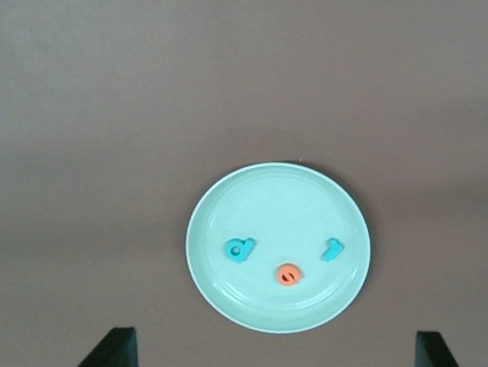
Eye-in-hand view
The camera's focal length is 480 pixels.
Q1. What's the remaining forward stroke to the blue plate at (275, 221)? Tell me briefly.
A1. About 35 cm, forward only.

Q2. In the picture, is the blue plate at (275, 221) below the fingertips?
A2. No.

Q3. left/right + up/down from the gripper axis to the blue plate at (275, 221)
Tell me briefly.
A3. You'd move 3 cm left and 4 cm down.

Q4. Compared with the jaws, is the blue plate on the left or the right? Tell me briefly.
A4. From what I can see, left.

